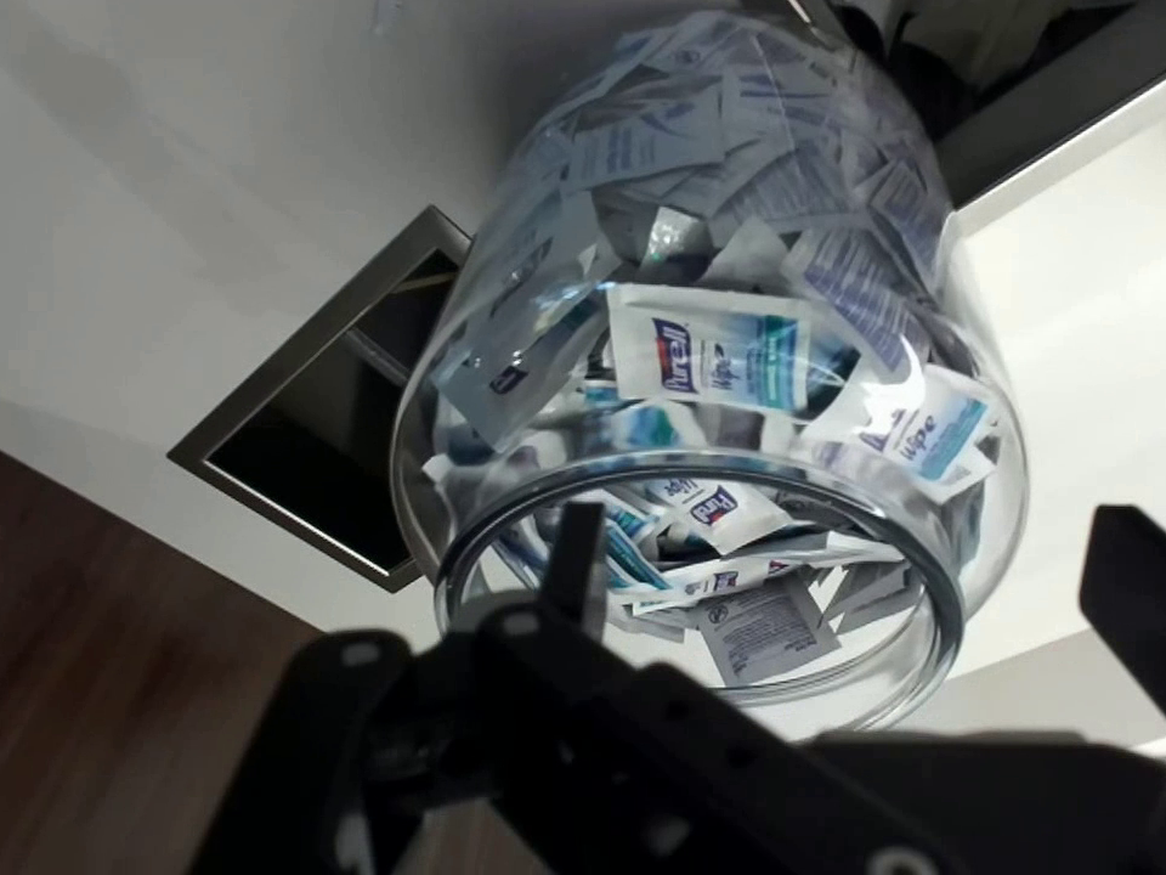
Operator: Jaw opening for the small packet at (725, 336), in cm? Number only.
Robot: 3.2
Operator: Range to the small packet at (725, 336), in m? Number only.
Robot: 0.260
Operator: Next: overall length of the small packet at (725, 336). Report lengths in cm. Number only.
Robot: 5.9
